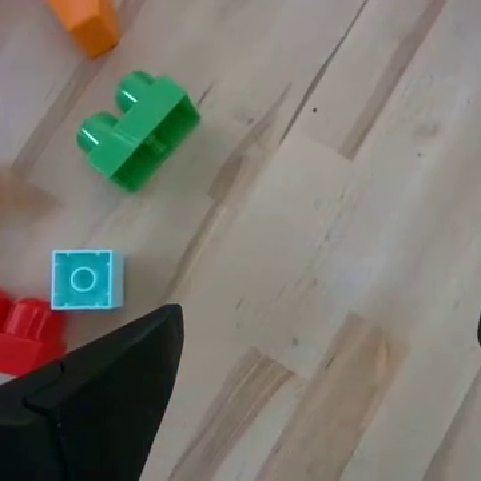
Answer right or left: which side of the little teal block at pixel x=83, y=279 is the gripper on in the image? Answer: Right.
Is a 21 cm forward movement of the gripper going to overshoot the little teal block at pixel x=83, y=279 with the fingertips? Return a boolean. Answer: True
